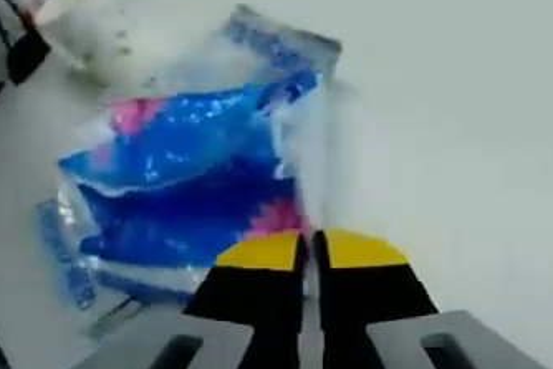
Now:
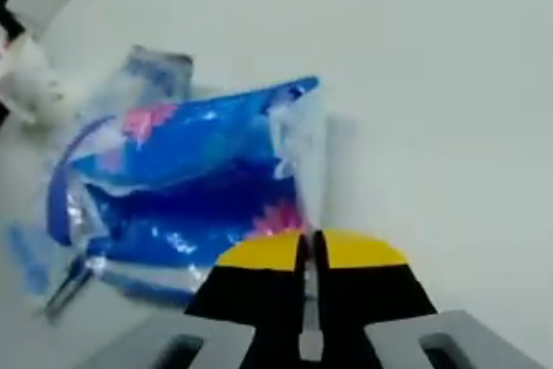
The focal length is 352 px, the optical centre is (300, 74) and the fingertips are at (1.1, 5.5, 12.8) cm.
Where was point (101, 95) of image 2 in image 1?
[191, 63]
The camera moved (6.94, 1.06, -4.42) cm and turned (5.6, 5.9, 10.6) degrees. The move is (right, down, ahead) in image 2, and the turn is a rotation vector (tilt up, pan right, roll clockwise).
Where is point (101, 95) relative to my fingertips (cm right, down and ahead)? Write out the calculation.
Match in image 1: (191, 63)
Lens distortion: too large to triangulate
Depth by eye ≈ 26.4 cm
Right of the camera ≈ -16.8 cm
Down from the camera ≈ 1.8 cm
Offset = (right, down, depth) − fingertips = (-16.8, 1.8, 26.4) − (1.1, 5.5, 12.8) = (-17.9, -3.7, 13.6) cm
Between the fingers? no
